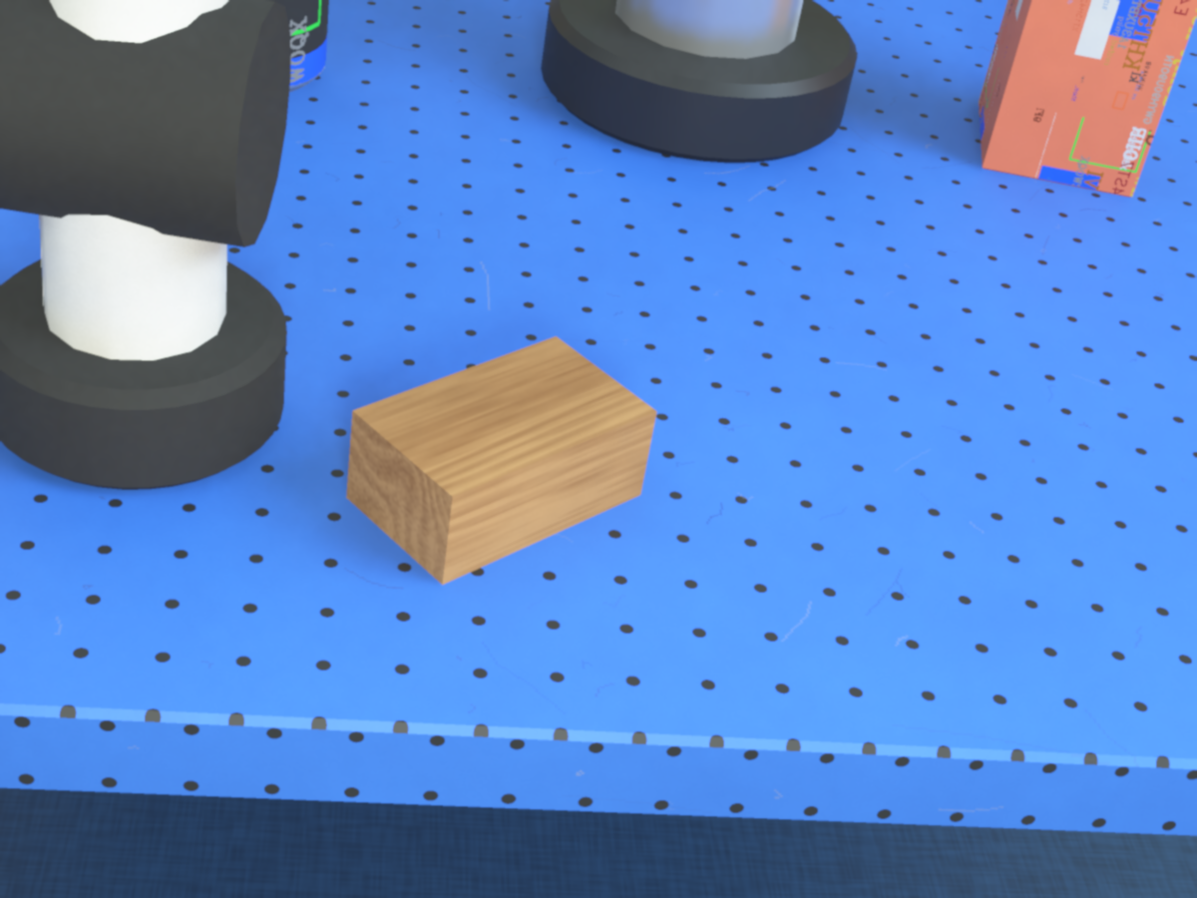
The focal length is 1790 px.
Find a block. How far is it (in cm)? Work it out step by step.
Location: (498, 456)
Edge pixels: (363, 513), (630, 392)
Size in the image = sqrt((630 - 363)^2 + (513 - 392)^2) = 293 px
Physical size ≈ 8.6 cm
Distance from the camera = focal length * physical size / size in the image = 1790 * 8.6 / 293 = 52.5 cm
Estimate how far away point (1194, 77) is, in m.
0.87
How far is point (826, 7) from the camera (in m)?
0.88
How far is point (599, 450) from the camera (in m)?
0.51
